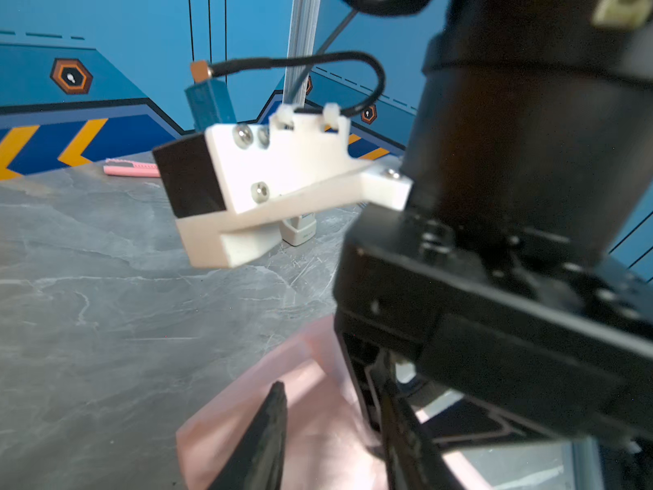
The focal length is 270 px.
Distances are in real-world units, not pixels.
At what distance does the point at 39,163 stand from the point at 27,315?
10.66 inches

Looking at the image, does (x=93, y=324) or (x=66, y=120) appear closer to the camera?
(x=93, y=324)

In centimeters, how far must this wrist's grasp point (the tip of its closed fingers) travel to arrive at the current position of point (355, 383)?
0.9

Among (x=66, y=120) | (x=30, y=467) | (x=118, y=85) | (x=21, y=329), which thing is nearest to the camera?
(x=30, y=467)

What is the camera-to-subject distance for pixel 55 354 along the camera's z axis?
24.1 cm

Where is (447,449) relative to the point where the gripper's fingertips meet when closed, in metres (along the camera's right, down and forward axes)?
(0.041, 0.018, 0.002)

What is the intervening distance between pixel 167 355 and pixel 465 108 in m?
0.294

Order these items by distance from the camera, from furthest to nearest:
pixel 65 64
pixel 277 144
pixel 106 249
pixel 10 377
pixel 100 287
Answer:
1. pixel 65 64
2. pixel 106 249
3. pixel 100 287
4. pixel 10 377
5. pixel 277 144

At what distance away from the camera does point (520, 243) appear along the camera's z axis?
60 mm

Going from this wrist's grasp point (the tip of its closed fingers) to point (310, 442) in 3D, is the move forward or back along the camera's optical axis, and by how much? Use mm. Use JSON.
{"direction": "forward", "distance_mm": 20}

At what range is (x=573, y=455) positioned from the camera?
0.277m

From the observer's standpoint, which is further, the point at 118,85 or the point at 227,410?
the point at 118,85

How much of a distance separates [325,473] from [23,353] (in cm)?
28.0

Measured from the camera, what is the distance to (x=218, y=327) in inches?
11.44

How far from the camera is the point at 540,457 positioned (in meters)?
0.266

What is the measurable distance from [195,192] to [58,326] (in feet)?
0.892

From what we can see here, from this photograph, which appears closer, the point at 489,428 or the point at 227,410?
the point at 489,428

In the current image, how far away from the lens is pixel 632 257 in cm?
47.8

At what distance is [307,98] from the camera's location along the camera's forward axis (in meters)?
0.730

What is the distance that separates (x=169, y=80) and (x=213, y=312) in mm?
425

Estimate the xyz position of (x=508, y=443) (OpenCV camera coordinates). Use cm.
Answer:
(5.3, 5.4, 7.9)

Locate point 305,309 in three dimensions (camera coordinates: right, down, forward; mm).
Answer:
(-25, 71, 329)

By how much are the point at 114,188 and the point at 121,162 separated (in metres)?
0.047

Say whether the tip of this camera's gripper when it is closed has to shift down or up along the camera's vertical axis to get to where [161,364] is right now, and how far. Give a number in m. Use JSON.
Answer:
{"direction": "down", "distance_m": 0.051}

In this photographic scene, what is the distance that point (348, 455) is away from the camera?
0.114 metres

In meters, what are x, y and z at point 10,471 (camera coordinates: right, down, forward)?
(-0.205, 0.138, 0.187)

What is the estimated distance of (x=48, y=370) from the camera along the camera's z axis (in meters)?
0.232
